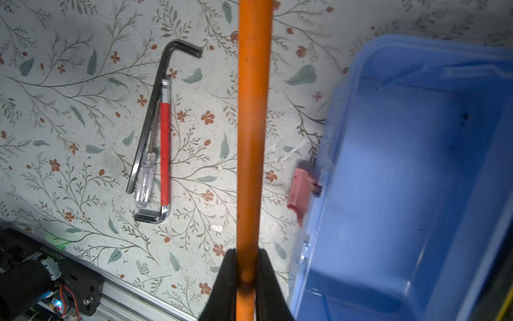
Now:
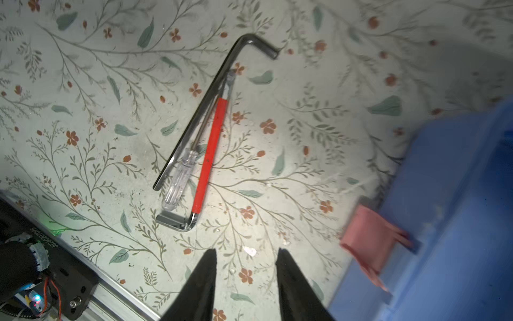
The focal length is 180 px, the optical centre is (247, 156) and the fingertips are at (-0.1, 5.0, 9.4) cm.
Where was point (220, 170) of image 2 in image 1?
[177, 165]
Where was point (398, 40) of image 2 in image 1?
[299, 14]
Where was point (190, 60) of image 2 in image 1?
[132, 76]
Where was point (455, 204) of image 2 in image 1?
[337, 148]
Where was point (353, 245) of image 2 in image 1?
[296, 204]
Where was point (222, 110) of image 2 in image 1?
[166, 113]
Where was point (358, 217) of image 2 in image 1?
[297, 179]
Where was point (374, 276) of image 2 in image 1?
[301, 224]
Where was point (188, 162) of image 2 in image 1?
[148, 163]
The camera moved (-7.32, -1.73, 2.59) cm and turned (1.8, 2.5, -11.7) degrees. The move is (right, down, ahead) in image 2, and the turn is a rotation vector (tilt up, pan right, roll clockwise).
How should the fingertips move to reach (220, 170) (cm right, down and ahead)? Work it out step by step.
In image 1: (177, 165)
Lens distortion: small
Corrected for the turn = (177, 165) rotated by (-1.8, -2.5, 11.7) degrees = (167, 155)
Disparity in x = 167 − 220 = -53 px
Pixels from centre = 167 − 247 = -80 px
Depth = (focal length × move right − pixels from centre × move ahead) / disparity = (180 × (-7.32) − (-80) × 2.59) / (-53) = (-1317.6 − (-207.2)) / (-53) = -1110.4 / (-53) = 21.0 cm
Right of the camera = (x − centre x) × depth / focal length = (220 − 247) × 21.0 / 180 = -3.1 cm
Down from the camera = (y − centre y) × depth / focal length = (170 − 156) × 21.0 / 180 = 1.6 cm
Offset = (right, down, depth) − fingertips = (-3.1, 1.6, 21.0) − (-0.1, 5.0, 9.4) = (-3.0, -3.4, 11.6) cm
Is that point where the fingertips would close? no
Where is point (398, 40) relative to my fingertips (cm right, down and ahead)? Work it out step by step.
In image 1: (299, 14)
Lens distortion: small
Corrected for the turn = (299, 14) rotated by (-1.8, -2.5, 11.7) degrees = (316, 37)
Disparity in x = 316 − 398 = -82 px
Pixels from centre = 316 − 247 = 69 px
Depth = (focal length × move right − pixels from centre × move ahead) / disparity = (180 × (-7.32) − 69 × 2.59) / (-82) = (-1317.6 − 178.71) / (-82) = -1496.31 / (-82) = 18.2 cm
Right of the camera ≈ 15.3 cm
Down from the camera ≈ -11.0 cm
Offset = (right, down, depth) − fingertips = (15.3, -11.0, 18.2) − (-0.1, 5.0, 9.4) = (15.4, -16.0, 8.8) cm
Is that point where the fingertips would close? no
